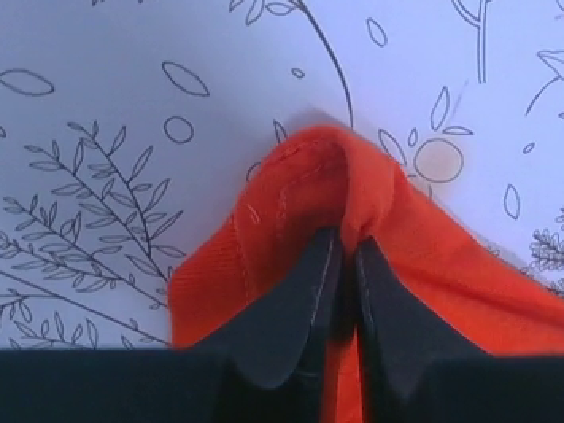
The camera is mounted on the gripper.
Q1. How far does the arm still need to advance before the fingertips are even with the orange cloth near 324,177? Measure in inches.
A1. Roughly 0.3 inches ahead of the tips.

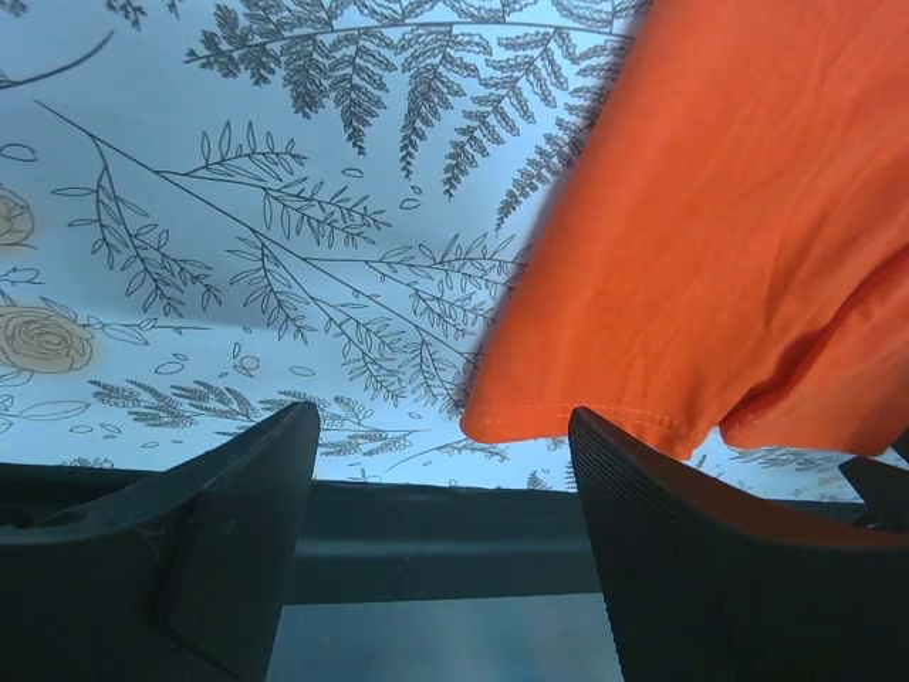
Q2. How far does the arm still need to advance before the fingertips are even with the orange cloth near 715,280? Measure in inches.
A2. Roughly 1.9 inches ahead of the tips.

